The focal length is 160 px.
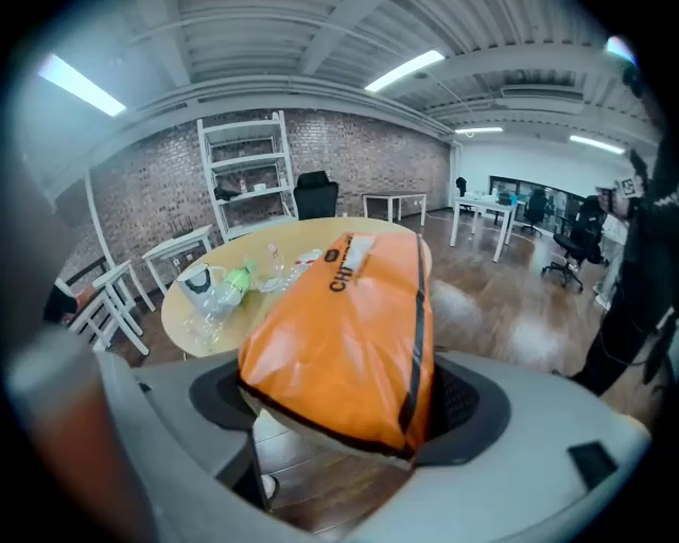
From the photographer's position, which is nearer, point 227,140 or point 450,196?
point 227,140

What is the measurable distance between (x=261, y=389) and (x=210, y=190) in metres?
2.118

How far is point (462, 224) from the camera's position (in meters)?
3.257

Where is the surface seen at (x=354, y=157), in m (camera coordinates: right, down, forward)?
(0.260, -2.161, 2.762)

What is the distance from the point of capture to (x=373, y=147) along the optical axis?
112.74 inches

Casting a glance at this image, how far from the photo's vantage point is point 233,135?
4.753 ft

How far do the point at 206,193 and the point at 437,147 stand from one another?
19.433 feet

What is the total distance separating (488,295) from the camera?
3.899 ft

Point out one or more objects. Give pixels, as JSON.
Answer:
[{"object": "orange bag", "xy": [340, 339]}]

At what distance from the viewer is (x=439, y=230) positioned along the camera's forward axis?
114.56 inches

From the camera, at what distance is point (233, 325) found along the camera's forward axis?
25.7 centimetres

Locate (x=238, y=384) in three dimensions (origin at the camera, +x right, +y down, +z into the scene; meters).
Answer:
(-0.053, 0.060, 0.062)

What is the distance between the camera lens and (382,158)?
10.038ft

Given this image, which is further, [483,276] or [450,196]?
[450,196]

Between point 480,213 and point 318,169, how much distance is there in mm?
5294

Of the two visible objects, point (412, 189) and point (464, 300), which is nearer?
point (464, 300)

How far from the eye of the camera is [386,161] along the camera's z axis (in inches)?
123.37

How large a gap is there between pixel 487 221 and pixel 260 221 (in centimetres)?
551.8
